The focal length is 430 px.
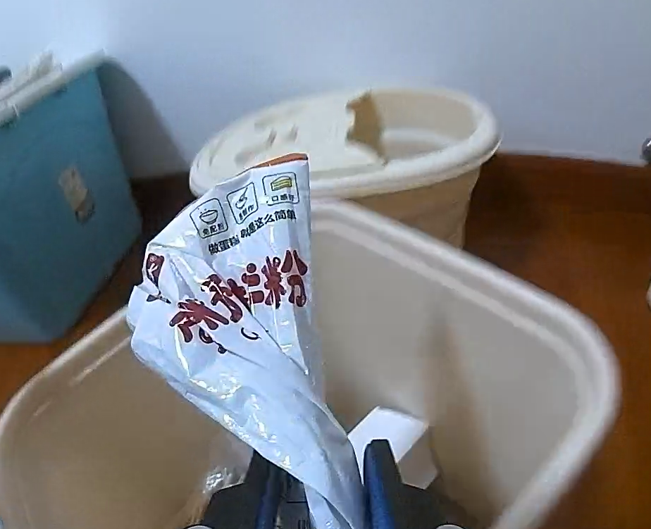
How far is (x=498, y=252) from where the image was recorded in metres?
0.578

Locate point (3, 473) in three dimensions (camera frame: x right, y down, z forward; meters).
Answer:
(-0.155, 0.091, 0.147)

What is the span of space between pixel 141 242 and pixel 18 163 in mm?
323

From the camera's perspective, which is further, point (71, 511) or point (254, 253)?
point (71, 511)

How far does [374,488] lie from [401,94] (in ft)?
1.889

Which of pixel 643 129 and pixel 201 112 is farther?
pixel 201 112

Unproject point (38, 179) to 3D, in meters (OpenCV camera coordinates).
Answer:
(-0.460, -0.160, 0.595)

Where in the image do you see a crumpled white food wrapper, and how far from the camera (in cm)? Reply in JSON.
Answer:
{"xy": [237, 313], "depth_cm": 10.9}

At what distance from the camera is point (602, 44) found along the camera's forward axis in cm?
51.3

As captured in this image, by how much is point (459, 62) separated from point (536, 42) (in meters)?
0.128

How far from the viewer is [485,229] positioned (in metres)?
0.625

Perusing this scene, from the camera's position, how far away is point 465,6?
0.550 metres

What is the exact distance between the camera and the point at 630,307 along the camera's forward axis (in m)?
0.460

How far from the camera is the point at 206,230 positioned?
0.392 feet

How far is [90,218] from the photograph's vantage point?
2.346 feet

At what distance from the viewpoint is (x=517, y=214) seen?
25.30 inches

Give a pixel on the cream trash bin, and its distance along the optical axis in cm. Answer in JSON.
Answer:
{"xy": [568, 341], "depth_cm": 14.5}

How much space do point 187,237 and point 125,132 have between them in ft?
2.707

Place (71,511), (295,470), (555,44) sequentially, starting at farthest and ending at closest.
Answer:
(555,44)
(71,511)
(295,470)
